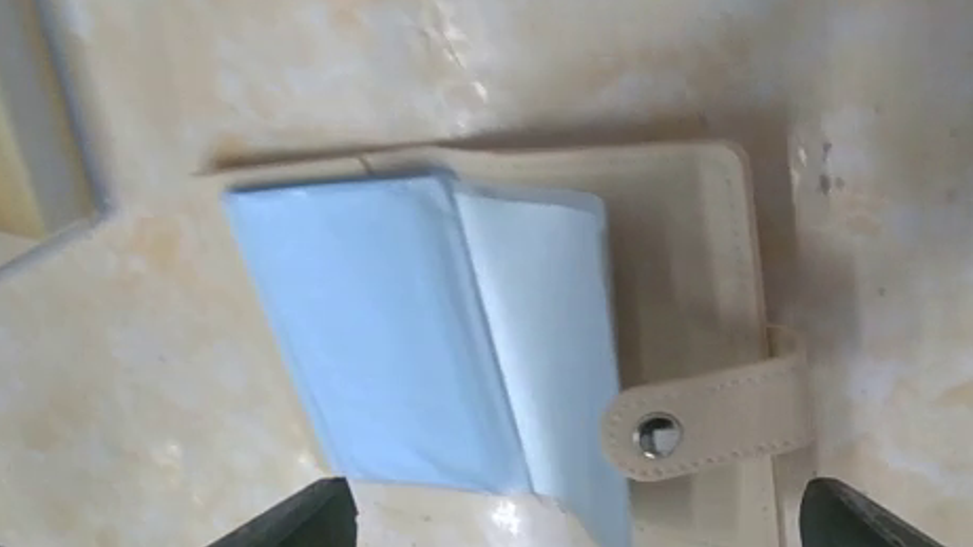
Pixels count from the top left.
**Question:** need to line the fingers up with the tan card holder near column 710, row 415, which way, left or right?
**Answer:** For the tan card holder near column 710, row 415, it's right.

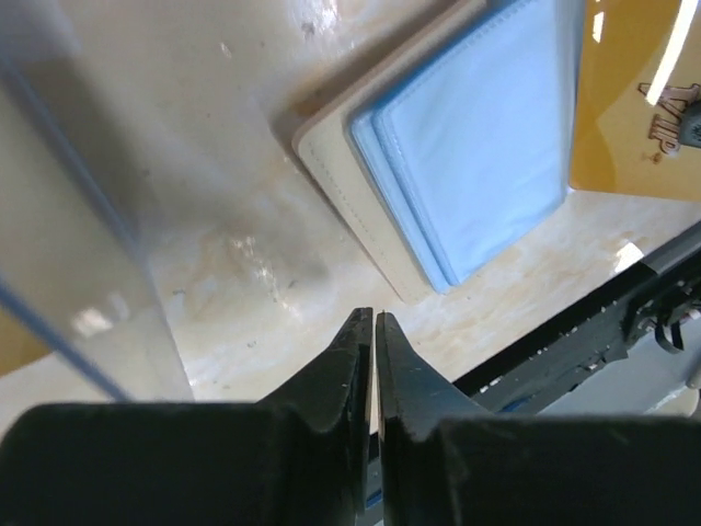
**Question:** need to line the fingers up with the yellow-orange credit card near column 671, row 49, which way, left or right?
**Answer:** For the yellow-orange credit card near column 671, row 49, it's right.

